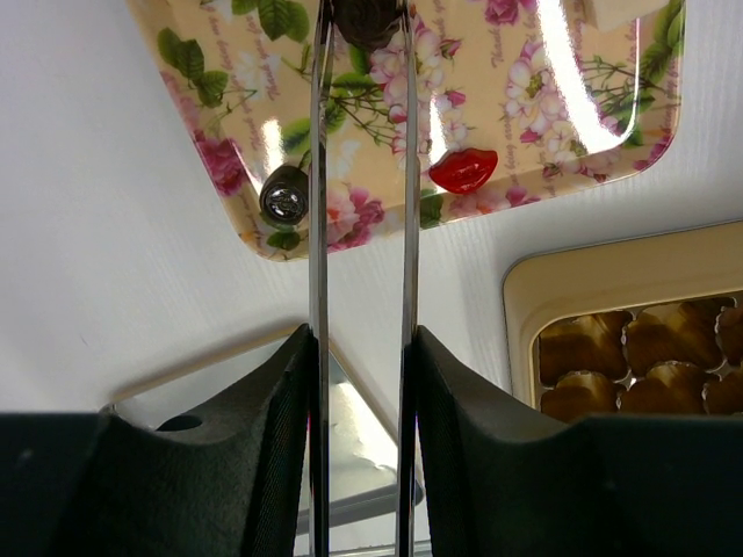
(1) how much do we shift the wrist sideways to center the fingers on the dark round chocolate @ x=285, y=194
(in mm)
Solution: I'd say 39 mm to the left.
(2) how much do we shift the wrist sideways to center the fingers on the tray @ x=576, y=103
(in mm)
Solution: I'd say 98 mm to the right.
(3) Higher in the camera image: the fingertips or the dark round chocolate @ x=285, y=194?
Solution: The dark round chocolate @ x=285, y=194 is higher in the camera image.
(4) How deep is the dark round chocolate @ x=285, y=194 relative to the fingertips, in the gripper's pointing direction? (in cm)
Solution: Around 9.4 cm to go.
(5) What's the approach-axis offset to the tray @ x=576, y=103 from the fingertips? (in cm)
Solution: That'd be 11.3 cm.
